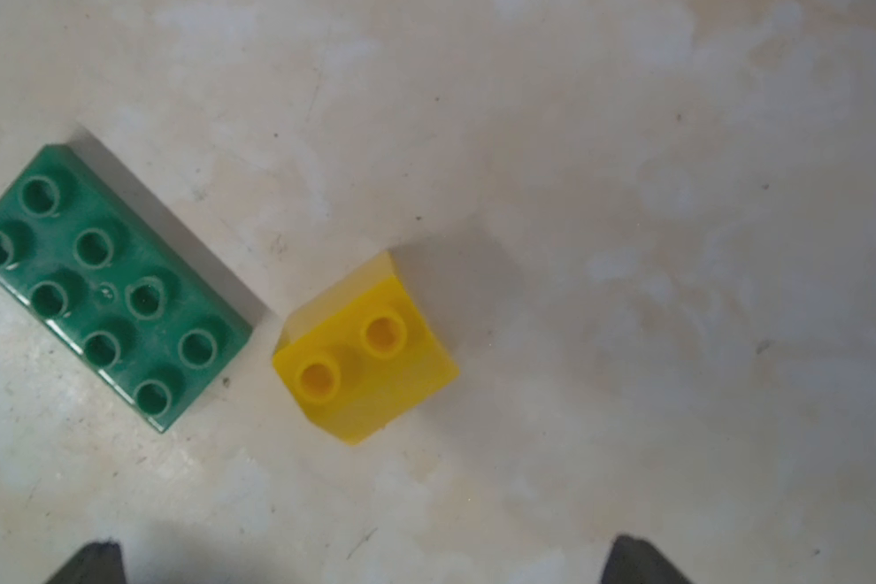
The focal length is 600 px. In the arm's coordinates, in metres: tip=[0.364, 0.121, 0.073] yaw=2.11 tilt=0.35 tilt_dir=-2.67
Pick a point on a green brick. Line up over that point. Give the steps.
Green brick: pixel (65, 247)
Going straight down, the gripper lands at: (369, 424)
Offset right in the image ≈ -0.072 m
Offset up in the image ≈ 0.036 m
Image right, in the arm's axes = (cos(yaw), sin(yaw)) = (cos(2.11), sin(2.11)) = (-0.513, 0.858)
Image up, in the arm's axes = (-sin(yaw), cos(yaw)) = (-0.858, -0.513)
Move = offset right * image right + offset up * image up = -0.072 * (-0.513, 0.858) + 0.036 * (-0.858, -0.513) = (0.006, -0.080) m
Goal = tip + move = (0.364, 0.121) + (0.006, -0.080) = (0.370, 0.041) m
Length of the move = sqrt(0.006^2 + (-0.080)^2) = 0.080 m
Lined up before the move (within 0.02 m)? 0.080 >= 0.02, so no
